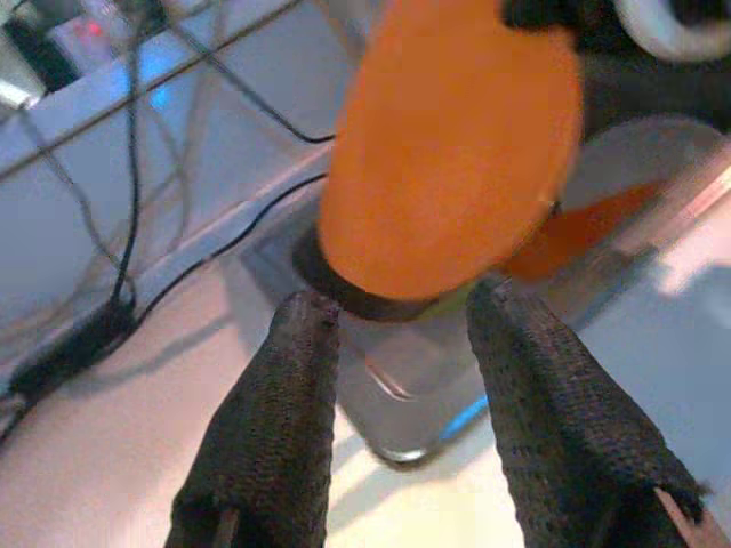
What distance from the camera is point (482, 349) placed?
0.298 feet

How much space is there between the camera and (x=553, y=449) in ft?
0.205

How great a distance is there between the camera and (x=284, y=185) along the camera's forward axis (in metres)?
0.597

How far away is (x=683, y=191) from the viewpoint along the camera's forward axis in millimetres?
238

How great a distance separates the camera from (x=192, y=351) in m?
0.392

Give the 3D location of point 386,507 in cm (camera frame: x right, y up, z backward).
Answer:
(0.7, -8.8, -17.8)

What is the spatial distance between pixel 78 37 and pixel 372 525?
23.85 inches

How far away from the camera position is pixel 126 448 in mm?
312

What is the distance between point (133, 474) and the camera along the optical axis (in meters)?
0.282

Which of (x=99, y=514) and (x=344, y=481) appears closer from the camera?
(x=344, y=481)

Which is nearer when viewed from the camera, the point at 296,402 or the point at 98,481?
the point at 296,402

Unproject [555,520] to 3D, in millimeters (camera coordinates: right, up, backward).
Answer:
(25, -33, -62)

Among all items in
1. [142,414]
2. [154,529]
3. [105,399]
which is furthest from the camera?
[105,399]

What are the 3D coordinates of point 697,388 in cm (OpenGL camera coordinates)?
(11.5, -3.9, -16.1)

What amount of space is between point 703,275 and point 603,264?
0.041 metres

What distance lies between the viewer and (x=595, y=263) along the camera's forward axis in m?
0.228

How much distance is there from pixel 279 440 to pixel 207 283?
0.480 meters

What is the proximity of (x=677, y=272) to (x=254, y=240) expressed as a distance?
44.7 centimetres

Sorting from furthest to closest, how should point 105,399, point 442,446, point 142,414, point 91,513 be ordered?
point 105,399
point 142,414
point 91,513
point 442,446

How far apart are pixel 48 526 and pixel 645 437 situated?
0.348 meters

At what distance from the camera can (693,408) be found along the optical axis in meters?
0.156
